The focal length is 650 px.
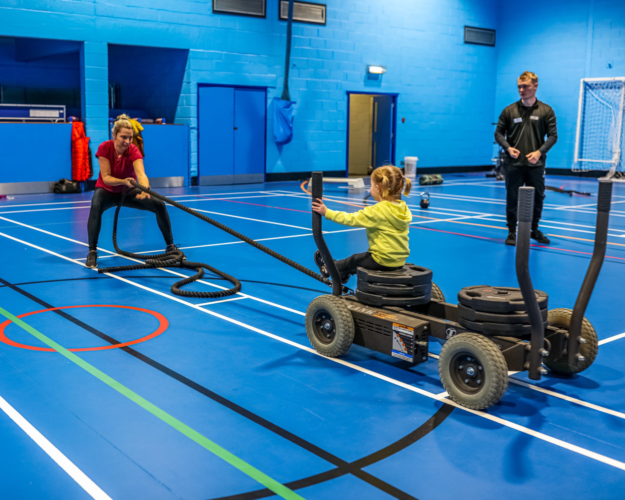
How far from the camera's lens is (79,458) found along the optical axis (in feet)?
9.09

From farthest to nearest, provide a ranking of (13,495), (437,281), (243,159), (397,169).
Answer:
(243,159) → (437,281) → (397,169) → (13,495)

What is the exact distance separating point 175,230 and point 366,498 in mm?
7181

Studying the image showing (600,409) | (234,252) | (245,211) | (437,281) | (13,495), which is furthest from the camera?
(245,211)

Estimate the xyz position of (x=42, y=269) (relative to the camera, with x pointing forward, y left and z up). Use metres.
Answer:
(6.45, 2.67, -0.19)

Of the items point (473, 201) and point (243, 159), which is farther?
point (243, 159)

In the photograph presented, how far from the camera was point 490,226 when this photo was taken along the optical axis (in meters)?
10.1

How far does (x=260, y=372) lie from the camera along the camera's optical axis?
3.82 meters

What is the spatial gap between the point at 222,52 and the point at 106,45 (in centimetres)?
293

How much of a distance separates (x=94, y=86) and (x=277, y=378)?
1248cm

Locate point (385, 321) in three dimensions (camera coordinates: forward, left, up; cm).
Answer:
(378, -43, -42)

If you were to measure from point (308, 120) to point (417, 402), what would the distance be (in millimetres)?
15453

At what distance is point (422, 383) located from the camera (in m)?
3.71

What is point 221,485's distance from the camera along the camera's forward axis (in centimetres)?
257

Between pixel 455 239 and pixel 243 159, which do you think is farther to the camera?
pixel 243 159

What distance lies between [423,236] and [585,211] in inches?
189

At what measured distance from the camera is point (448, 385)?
3.42 meters

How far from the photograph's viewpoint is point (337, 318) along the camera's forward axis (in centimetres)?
396

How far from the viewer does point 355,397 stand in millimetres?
3482

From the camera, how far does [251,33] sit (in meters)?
16.7

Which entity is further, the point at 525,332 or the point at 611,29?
the point at 611,29

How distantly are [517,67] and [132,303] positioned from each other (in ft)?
65.7

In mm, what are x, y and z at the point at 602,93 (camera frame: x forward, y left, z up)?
(20016, -8884, 4784)
